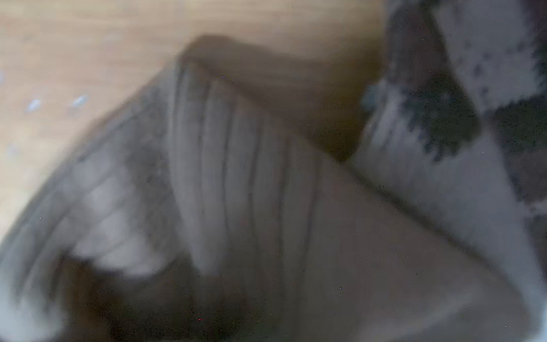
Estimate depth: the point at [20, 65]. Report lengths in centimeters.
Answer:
7.5 centimeters
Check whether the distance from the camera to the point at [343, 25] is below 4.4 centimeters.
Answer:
no
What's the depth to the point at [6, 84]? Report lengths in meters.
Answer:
0.075 meters
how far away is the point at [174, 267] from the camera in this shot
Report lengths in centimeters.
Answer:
8.4 centimeters
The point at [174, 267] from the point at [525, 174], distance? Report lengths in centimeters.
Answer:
8.4 centimeters
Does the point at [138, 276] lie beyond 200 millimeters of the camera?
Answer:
no
